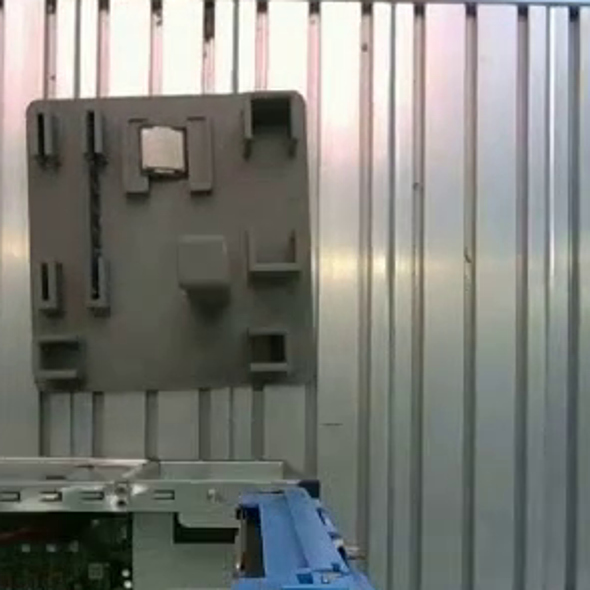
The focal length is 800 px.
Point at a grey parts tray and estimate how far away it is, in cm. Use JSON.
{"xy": [207, 241], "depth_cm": 45.3}
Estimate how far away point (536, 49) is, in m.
0.603
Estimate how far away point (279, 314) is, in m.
0.591
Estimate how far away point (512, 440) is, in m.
0.601
